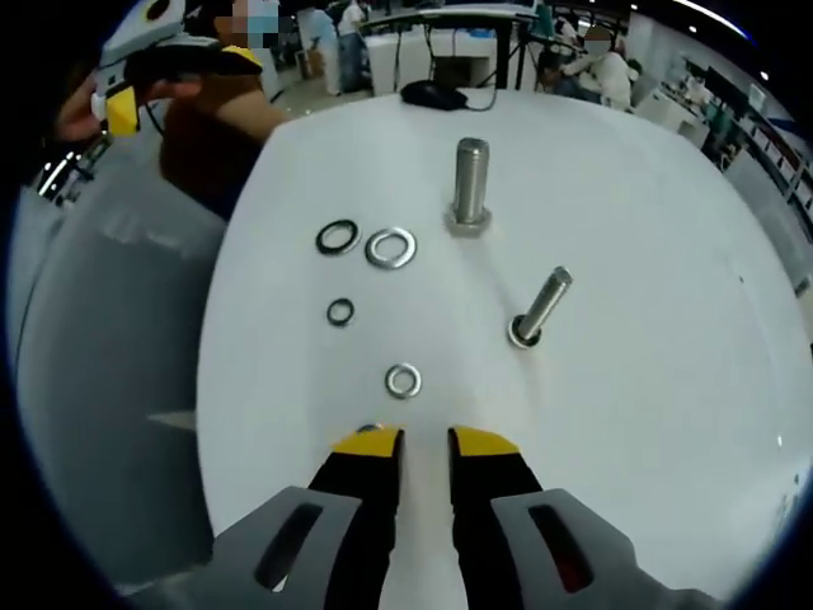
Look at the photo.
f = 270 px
<question>Would a ruler show the small washer as wider than 3 cm?</question>
<answer>No.</answer>
<question>Work out how far the small washer is from the camera's viewpoint. Give it in centimetres. A rough figure will do.</question>
<answer>14 cm.</answer>
